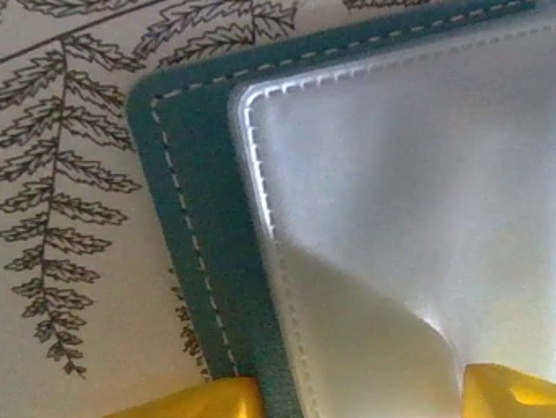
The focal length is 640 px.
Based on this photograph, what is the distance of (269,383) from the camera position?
93 mm

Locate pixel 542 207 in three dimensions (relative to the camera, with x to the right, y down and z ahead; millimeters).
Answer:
(39, 0, 91)

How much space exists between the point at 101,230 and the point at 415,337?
47mm

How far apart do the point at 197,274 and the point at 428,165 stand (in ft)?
0.115

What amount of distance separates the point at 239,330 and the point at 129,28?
0.043 metres

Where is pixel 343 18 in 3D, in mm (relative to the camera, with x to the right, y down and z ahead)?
(9, -26, 85)

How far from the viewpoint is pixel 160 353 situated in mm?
94

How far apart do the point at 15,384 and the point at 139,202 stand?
0.099 ft

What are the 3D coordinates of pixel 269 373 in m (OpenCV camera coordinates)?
(-0.001, 0.023, 0.092)

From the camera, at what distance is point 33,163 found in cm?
8.4

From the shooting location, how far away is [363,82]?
0.273 feet

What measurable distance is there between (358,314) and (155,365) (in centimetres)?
3.0

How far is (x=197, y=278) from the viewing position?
8.9 centimetres

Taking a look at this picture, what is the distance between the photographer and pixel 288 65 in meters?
0.083

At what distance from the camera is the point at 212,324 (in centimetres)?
9.1

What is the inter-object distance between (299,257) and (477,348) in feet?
0.104

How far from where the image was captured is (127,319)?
92 millimetres

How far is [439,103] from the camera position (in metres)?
0.085
